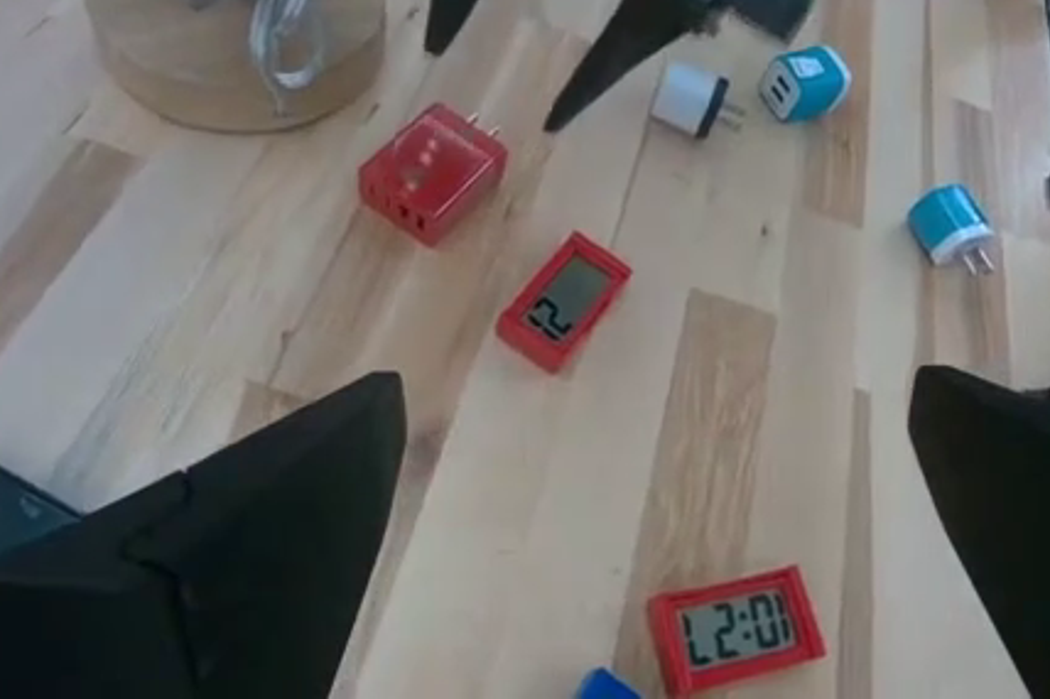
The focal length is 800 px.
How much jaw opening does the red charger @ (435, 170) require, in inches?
My estimate is 2.4 in.

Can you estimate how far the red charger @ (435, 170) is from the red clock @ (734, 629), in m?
Looks like 0.236 m.

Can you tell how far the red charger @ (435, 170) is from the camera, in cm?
37.4 cm.

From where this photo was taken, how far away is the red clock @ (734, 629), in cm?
It's 30.8 cm away.

